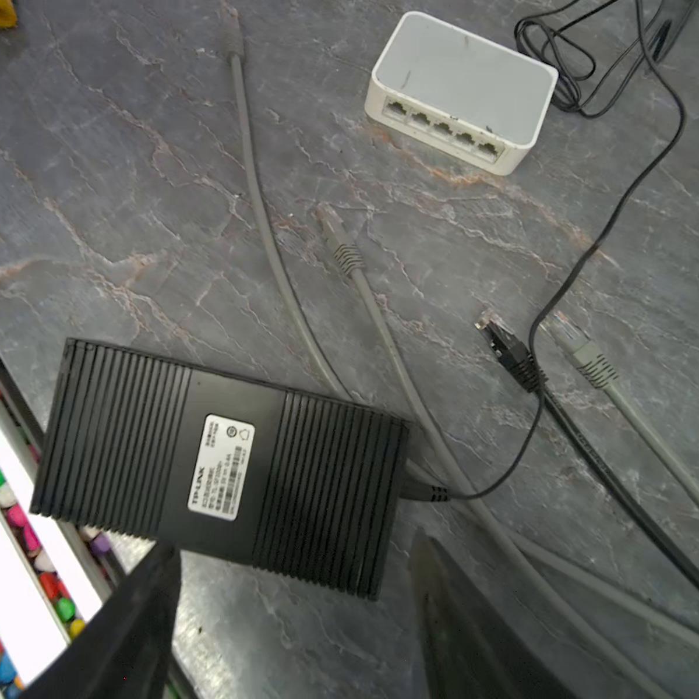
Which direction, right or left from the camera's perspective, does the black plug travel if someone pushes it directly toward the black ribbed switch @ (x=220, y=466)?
left
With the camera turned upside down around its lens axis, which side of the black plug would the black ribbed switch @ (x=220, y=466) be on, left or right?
right
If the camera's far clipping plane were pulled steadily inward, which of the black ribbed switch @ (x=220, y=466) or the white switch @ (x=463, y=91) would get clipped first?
the white switch
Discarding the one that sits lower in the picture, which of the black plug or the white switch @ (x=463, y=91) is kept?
the white switch
